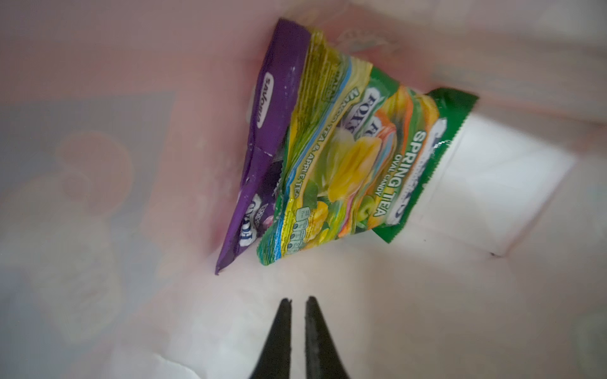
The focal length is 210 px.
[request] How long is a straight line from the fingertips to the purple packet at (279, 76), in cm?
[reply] 9.4 cm
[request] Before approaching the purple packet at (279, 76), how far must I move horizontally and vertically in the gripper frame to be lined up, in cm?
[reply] left: 0.9 cm, up: 8.7 cm
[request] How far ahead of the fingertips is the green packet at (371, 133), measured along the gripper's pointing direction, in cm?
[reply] 6.3 cm
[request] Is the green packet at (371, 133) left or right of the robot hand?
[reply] right
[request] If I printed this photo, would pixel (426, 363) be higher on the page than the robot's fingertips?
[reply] no
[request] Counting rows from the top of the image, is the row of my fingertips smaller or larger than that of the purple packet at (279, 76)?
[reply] larger
